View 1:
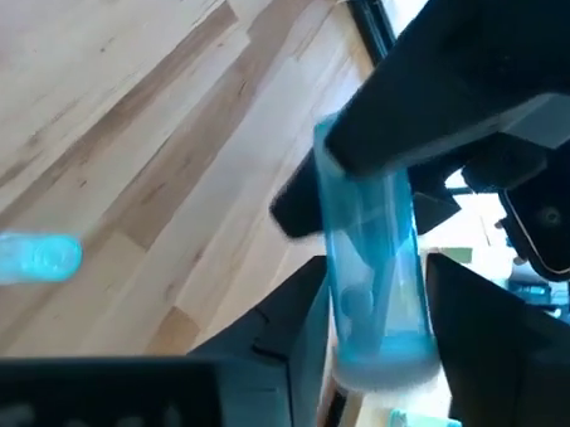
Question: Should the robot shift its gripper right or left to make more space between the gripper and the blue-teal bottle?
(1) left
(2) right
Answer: 2

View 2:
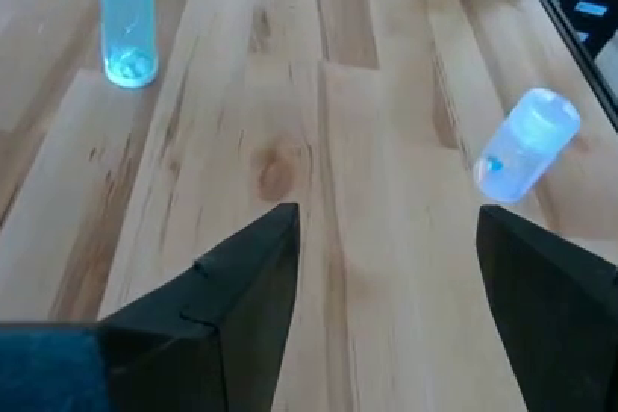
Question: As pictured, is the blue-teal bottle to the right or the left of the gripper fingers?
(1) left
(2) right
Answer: 1

